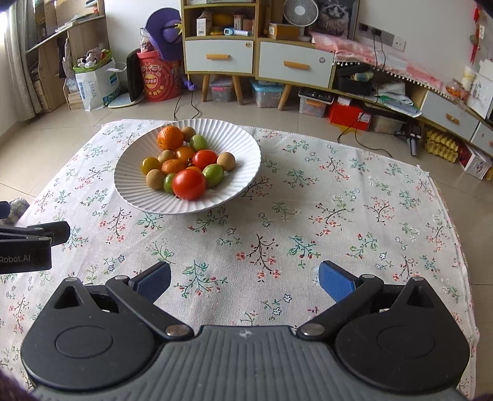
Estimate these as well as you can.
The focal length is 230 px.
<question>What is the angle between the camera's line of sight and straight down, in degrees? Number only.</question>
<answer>41</answer>
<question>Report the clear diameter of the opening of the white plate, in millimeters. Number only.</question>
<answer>194</answer>
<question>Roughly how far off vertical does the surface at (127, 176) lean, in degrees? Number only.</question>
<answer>61</answer>
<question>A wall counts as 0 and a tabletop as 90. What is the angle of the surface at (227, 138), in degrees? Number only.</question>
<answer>61</answer>
